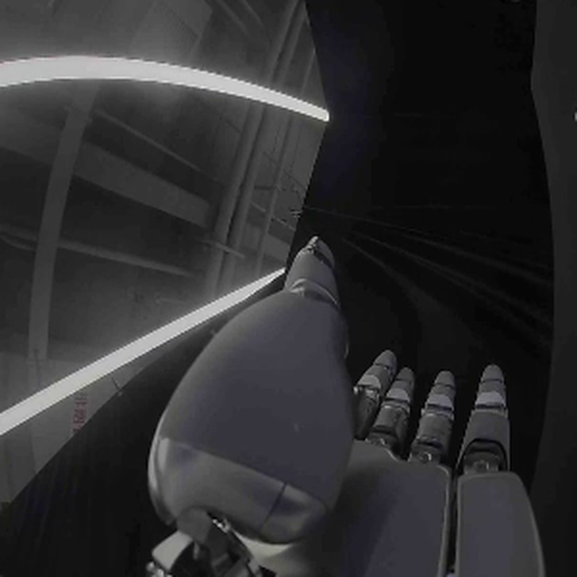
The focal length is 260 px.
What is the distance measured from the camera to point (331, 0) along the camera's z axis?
94.8 centimetres

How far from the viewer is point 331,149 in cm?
151.4

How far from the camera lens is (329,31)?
1098mm

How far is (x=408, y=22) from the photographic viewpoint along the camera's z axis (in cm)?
83.7

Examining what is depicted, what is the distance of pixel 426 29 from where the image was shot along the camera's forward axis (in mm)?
815

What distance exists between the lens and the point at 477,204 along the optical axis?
3.113ft

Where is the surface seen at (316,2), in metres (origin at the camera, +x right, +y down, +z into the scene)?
(0.109, -1.123, 0.994)

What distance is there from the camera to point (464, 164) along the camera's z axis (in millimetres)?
996

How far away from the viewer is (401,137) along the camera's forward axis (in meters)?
1.224

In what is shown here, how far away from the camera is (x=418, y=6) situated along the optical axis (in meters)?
0.758
